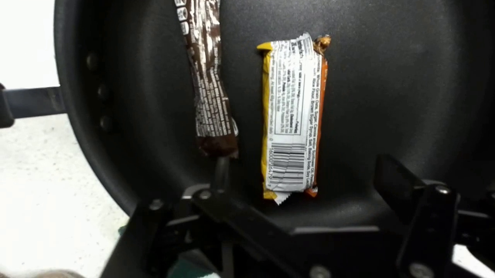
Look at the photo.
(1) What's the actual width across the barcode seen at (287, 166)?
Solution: about 0.022 meters
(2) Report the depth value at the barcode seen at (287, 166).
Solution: about 0.202 meters
